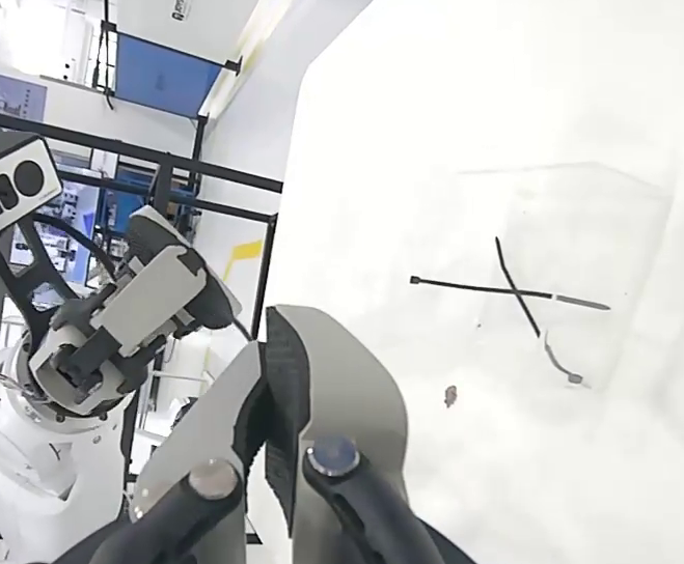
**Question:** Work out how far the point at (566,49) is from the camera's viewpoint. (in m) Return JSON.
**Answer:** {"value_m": 0.285}

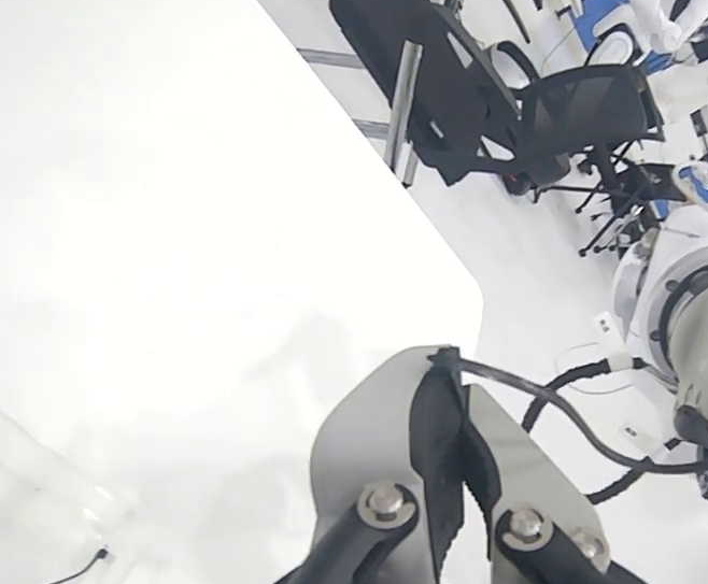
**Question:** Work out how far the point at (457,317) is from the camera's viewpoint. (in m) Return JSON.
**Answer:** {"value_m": 0.624}

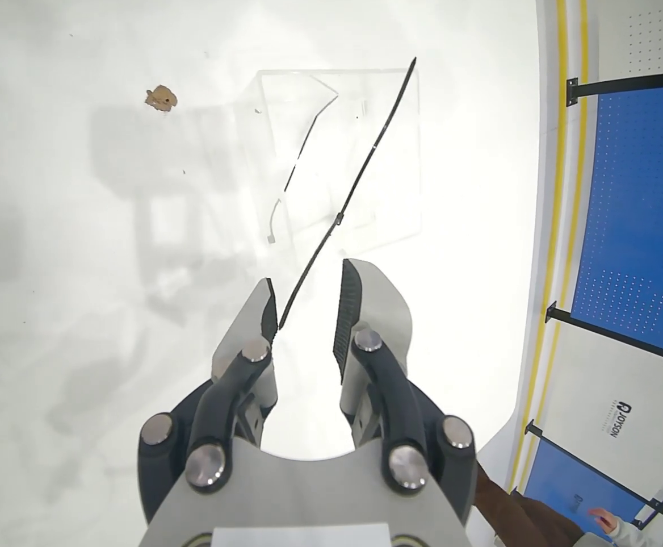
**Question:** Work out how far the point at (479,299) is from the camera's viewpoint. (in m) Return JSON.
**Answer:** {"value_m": 0.349}

